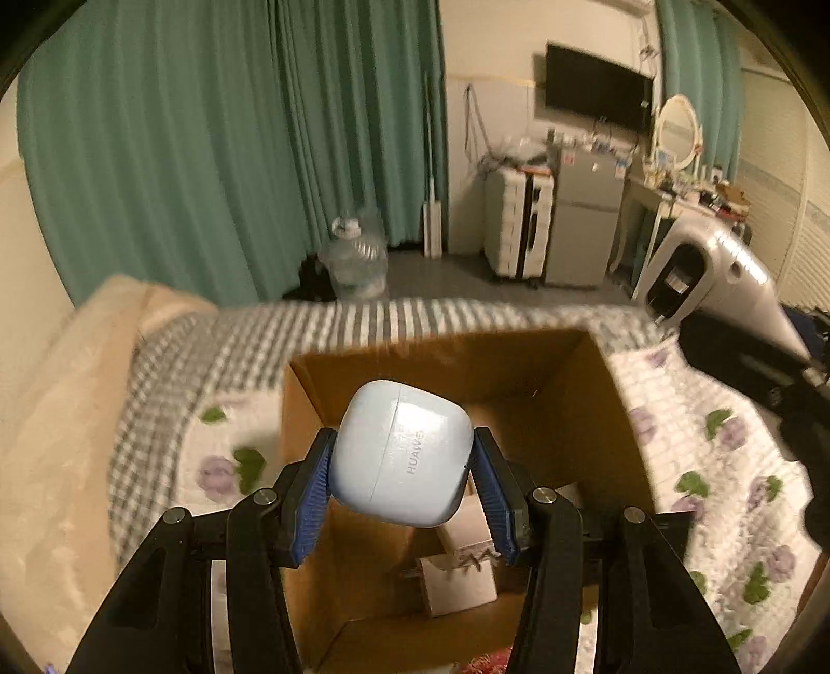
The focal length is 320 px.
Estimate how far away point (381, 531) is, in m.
0.22
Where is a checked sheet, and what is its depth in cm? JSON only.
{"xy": [170, 363], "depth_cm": 36.0}
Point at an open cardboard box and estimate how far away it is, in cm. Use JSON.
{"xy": [617, 415], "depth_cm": 17.7}
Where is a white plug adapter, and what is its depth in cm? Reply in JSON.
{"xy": [459, 571], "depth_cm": 18.1}
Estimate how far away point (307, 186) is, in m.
1.70
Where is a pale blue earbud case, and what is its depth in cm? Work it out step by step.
Position in the image: (401, 450)
Edge pixels: (335, 436), (467, 472)
Size in the image = √((467 - 335)² + (472 - 436)²) = 137 px
True size ≈ 4.5 cm
Depth = focal length · true size / size in the image = 320 · 4.5 / 137 = 10.5 cm
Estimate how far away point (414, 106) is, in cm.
141.3
